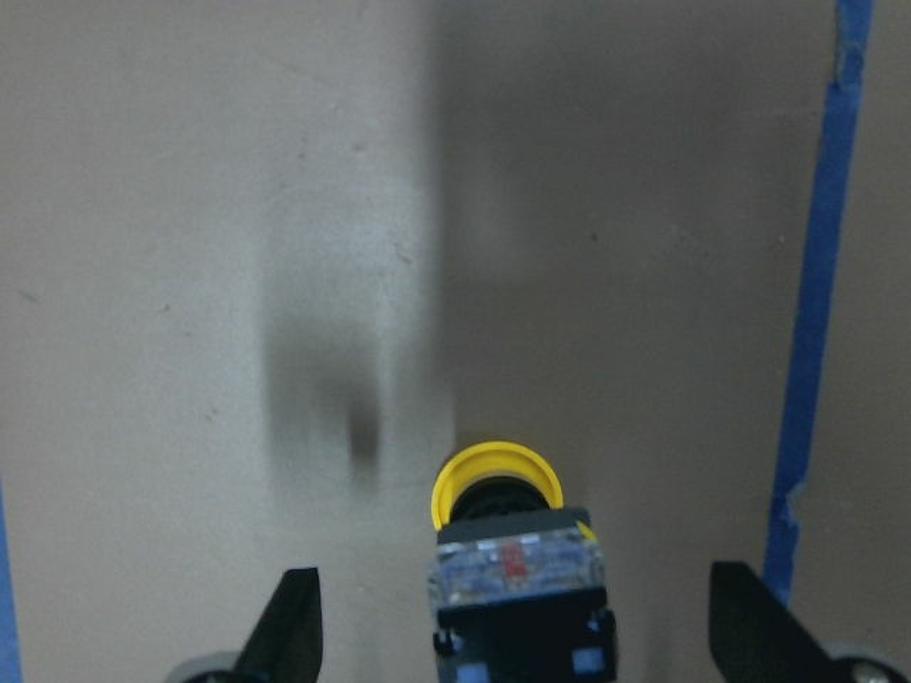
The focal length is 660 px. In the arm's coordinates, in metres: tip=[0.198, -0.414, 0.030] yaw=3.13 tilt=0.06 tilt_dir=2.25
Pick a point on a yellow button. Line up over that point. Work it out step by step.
Yellow button: at (507, 547)
Spot straight below the gripper: (510, 580)
Gap right in the image ≈ -0.002 m
Gap up in the image ≈ 0.020 m
Image right, in the arm's axes = (cos(yaw), sin(yaw)) = (cos(3.13), sin(3.13)) = (-1.000, 0.012)
Image up, in the arm's axes = (-sin(yaw), cos(yaw)) = (-0.012, -1.000)
Move = gap right × image right + gap up × image up = -0.002 × (-1.000, 0.012) + 0.020 × (-0.012, -1.000) = (0.002, -0.020) m
Goal = tip + move = (0.198, -0.414) + (0.002, -0.020) = (0.200, -0.434) m
Distance to move = √(0.002² + (-0.020)²) = 0.02010 m
Lined up to begin with (within 0.02 m)? 0.02010 ≥ 0.02, so no
